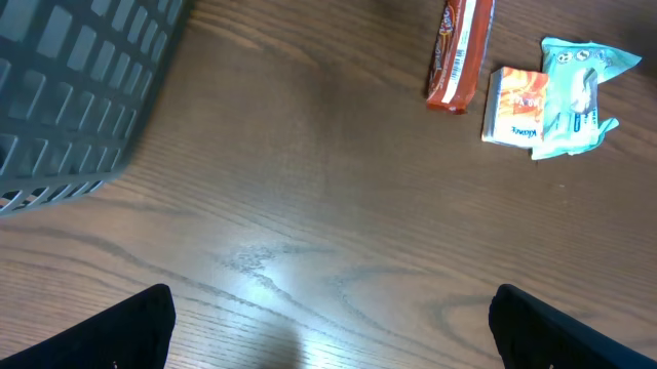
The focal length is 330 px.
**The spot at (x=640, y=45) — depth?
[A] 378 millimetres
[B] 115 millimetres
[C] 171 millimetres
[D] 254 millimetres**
A

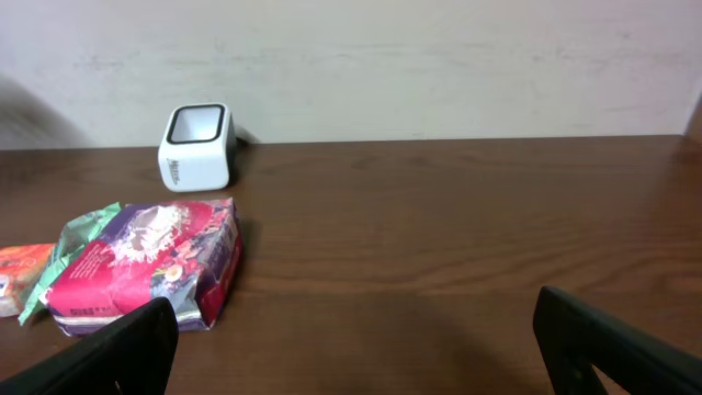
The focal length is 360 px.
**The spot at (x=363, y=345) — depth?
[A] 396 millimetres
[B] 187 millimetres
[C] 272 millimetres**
C

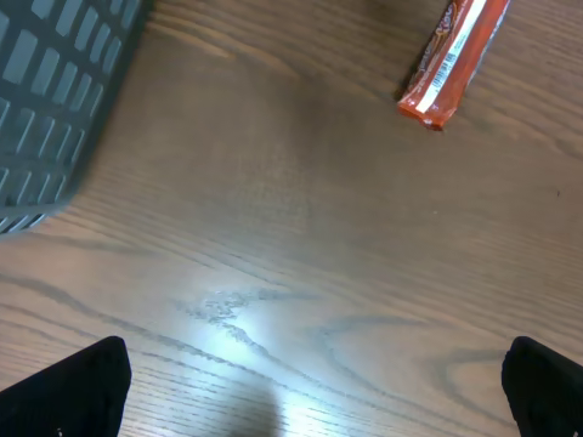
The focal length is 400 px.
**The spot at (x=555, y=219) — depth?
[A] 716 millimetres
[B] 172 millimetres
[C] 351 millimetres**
C

